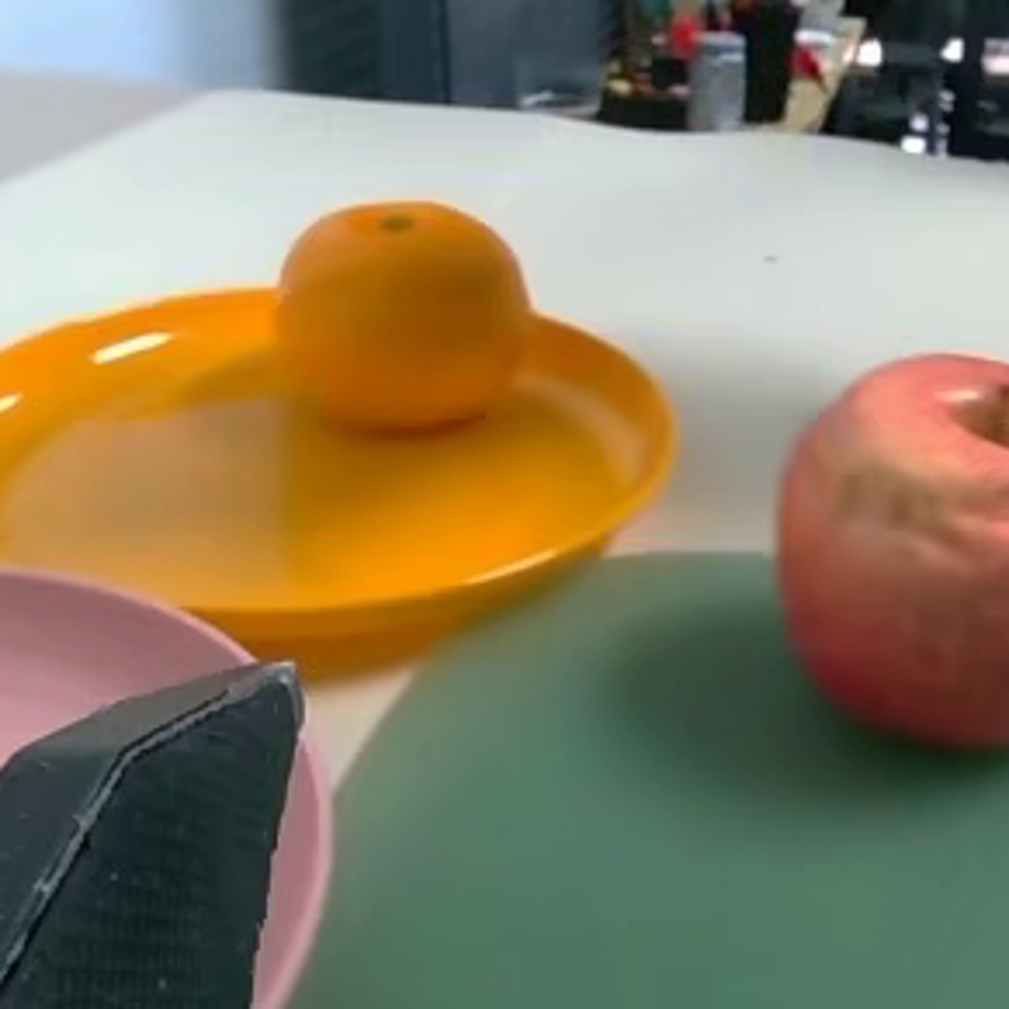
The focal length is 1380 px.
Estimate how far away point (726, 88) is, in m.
1.28
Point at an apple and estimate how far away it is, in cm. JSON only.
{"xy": [979, 542], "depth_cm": 24.9}
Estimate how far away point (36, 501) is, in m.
0.35
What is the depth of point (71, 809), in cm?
7.1
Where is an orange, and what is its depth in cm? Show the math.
Location: (410, 317)
Edge pixels: (279, 315), (532, 315)
Size in the image = 532 − 279 = 253 px
True size ≈ 7.2 cm
Distance from the camera = focal length × true size / size in the image = 1380 × 7.2 / 253 = 39.3 cm
